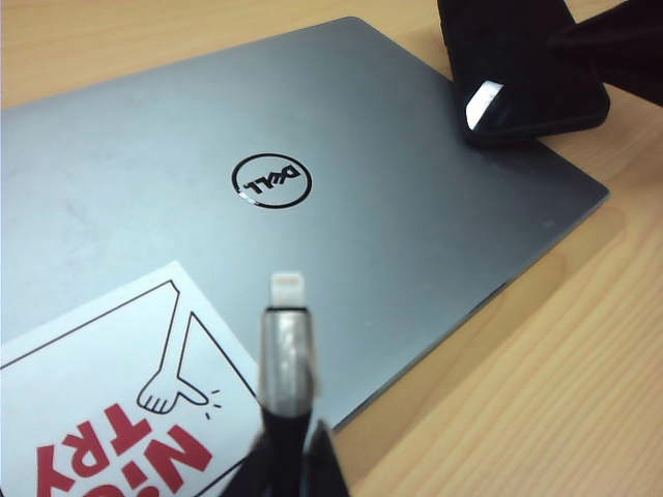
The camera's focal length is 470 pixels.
In the wrist-mounted camera's frame, is an up or a down shift needed to point at the phone? Answer: up
Should the end effector go left or right so it's aligned with the phone? Answer: right
Let me know the depth of the phone. [meters] Digits only. Answer: 0.290
